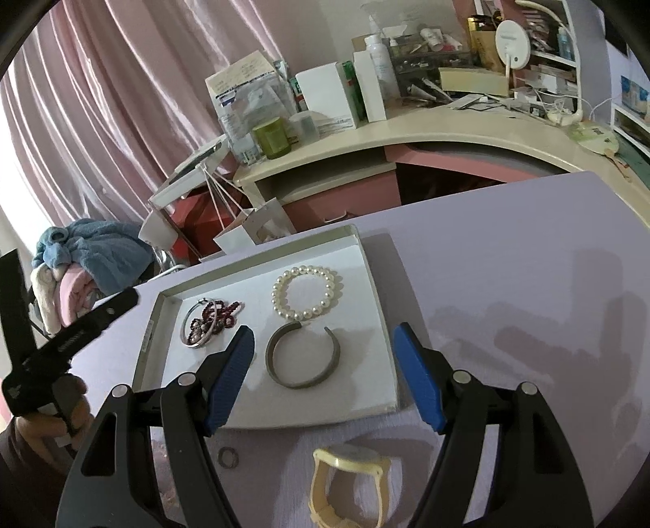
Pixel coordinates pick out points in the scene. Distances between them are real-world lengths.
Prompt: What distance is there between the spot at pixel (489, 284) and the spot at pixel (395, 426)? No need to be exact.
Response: 0.15 m

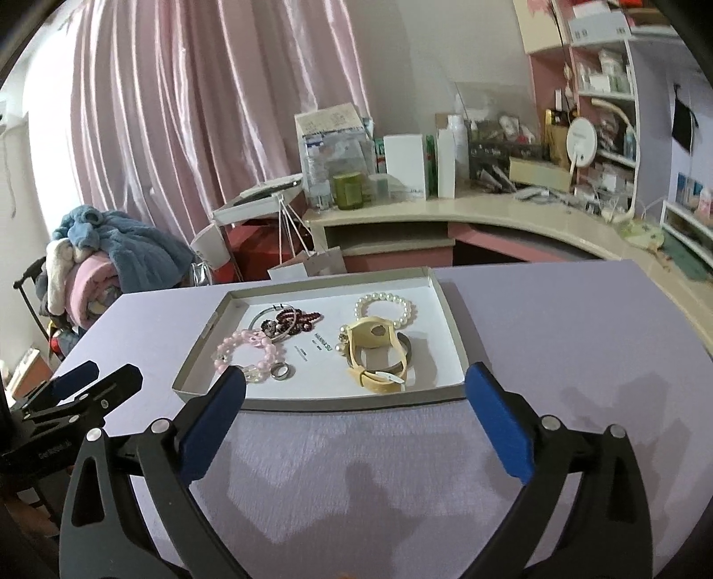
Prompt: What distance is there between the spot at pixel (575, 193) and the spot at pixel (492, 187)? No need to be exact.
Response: 0.29 m

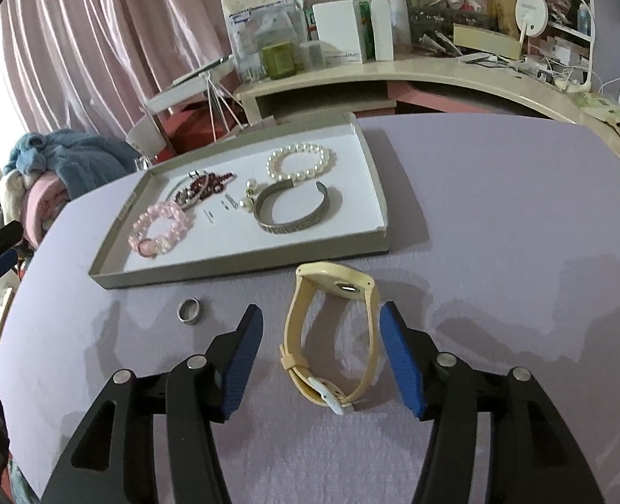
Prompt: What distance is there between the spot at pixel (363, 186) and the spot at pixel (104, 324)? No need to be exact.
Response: 0.29 m

